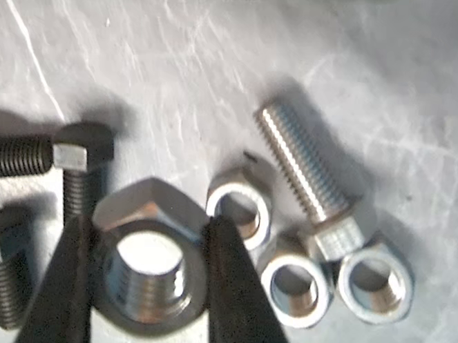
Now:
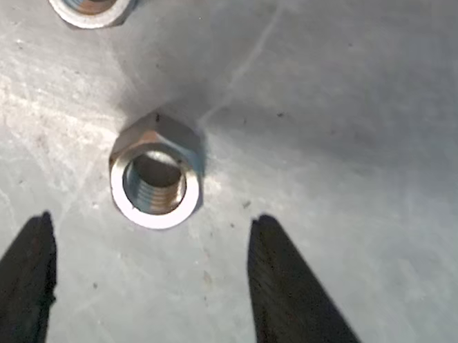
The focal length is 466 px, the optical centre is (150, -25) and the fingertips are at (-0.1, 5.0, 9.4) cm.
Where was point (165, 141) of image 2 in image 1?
out of view
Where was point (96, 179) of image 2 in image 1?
out of view
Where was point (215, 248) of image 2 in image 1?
out of view
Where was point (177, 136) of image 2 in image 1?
out of view
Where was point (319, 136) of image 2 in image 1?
out of view
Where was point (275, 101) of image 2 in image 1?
out of view
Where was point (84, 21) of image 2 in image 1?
[290, 320]
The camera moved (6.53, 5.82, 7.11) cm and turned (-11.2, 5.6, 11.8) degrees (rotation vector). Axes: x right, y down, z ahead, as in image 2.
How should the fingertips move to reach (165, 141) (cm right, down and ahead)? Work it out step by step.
In image 1: out of view, so can't triangulate
Estimated depth ~ 11.9 cm
Right of the camera ~ 0.4 cm
Down from the camera ~ 4.0 cm
Offset = (right, down, depth) - fingertips = (0.4, 4.0, 11.9) - (-0.1, 5.0, 9.4) = (0.5, -1.0, 2.5) cm
Between the fingers? no
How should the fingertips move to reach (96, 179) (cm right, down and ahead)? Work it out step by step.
In image 1: out of view, so can't triangulate
Estimated depth ~ 13.5 cm
Right of the camera ~ -1.6 cm
Down from the camera ~ 5.5 cm
Offset = (right, down, depth) - fingertips = (-1.6, 5.5, 13.5) - (-0.1, 5.0, 9.4) = (-1.5, 0.5, 4.1) cm
Between the fingers? no
